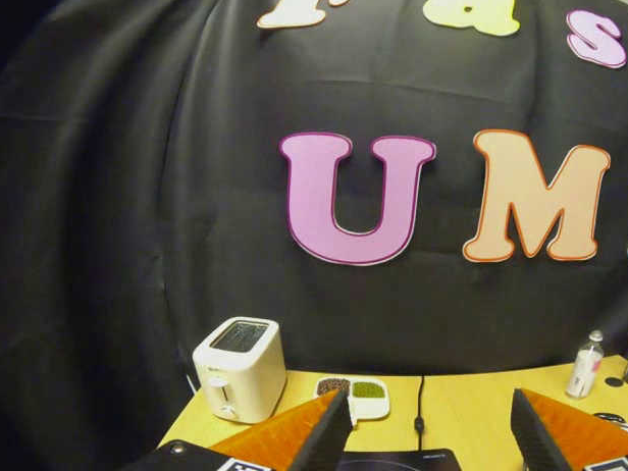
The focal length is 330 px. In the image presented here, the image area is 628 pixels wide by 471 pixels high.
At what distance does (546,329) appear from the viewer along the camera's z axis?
0.595m

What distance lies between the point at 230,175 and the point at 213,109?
0.189 meters

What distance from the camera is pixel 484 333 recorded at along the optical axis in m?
0.629

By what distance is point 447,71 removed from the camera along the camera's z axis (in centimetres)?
55.1

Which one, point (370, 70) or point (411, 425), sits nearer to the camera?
point (411, 425)

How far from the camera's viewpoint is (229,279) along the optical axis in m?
0.735

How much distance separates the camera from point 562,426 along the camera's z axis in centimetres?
7.5

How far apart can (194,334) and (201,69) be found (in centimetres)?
73.1

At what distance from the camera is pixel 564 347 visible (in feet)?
1.945

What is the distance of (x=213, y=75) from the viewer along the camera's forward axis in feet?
2.244

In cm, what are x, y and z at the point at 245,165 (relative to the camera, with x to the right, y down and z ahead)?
(-15.6, -16.6, 68.4)

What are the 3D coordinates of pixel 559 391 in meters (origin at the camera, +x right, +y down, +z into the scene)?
(0.511, 0.411, 0.494)

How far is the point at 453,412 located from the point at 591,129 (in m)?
0.765

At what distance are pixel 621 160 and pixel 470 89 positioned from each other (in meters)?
0.412

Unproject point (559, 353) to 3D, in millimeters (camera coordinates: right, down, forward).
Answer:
(592, 350, 598)

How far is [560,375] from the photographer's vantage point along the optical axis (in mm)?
554

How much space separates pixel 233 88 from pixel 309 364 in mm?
741

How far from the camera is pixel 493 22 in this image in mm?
502

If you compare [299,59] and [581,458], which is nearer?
[581,458]

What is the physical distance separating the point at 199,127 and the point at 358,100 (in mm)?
373
